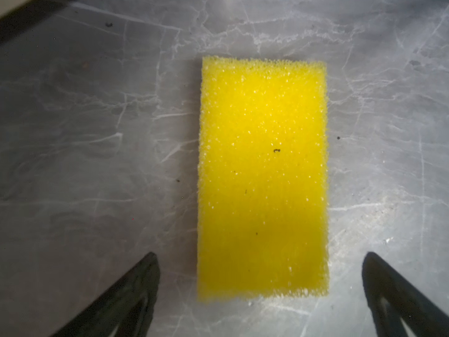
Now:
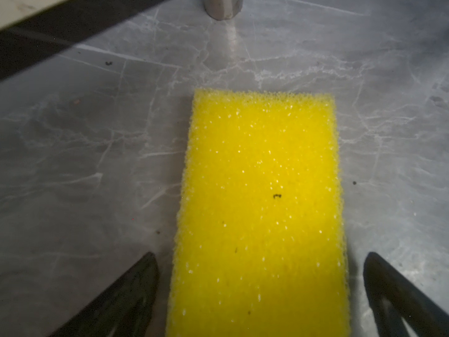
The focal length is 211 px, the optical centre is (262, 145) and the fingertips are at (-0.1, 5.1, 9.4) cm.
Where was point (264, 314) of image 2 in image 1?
[268, 234]
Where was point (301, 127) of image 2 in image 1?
[297, 92]
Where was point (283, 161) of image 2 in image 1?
[281, 122]
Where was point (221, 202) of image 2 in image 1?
[232, 155]
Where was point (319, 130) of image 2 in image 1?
[312, 95]
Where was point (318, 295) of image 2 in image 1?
[306, 220]
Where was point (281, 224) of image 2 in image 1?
[279, 172]
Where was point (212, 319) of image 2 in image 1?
[230, 238]
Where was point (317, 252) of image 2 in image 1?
[306, 191]
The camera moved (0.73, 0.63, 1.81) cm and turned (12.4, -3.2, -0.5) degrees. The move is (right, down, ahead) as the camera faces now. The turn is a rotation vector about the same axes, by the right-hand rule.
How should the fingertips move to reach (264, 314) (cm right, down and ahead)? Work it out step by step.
Same point in image 1: (268, 234)
Lens distortion: small
Without the rotation = (268, 234) rotated by (-12.4, 3.2, 0.5) degrees = (280, 295)
Disparity in y = 295 − 314 = -19 px
Pixels from centre = 295 − 145 = 150 px
Depth = (focal length × move down − pixels from centre × move ahead) ÷ disparity = (211 × 0.63 − 150 × 1.81) ÷ (-19) = (132.93 − 271.5) ÷ (-19) = -138.57 ÷ (-19) = 7.3 cm
Right of the camera ≈ 0.1 cm
Down from the camera ≈ 5.5 cm
From the fingertips = (right, down, depth) − fingertips = (0.1, 5.5, 7.3) − (-0.1, 5.1, 9.4) = (0.2, 0.4, -2.1) cm
Between the fingers? yes
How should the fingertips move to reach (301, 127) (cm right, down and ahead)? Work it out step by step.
Same point in image 1: (297, 92)
Lens distortion: small, but non-square pixels can throw off triangulation
Estimated depth ≈ 9.7 cm
Right of the camera = (x − centre x) × depth ÷ focal length = (301 − 262) × 9.7 ÷ 211 = 1.8 cm
Down from the camera = (y − centre y) × depth ÷ focal length = (127 − 145) × 9.7 ÷ 211 = -0.8 cm
From the fingertips = (right, down, depth) − fingertips = (1.8, -0.8, 9.7) − (-0.1, 5.1, 9.4) = (1.9, -5.9, 0.3) cm
Between the fingers? no
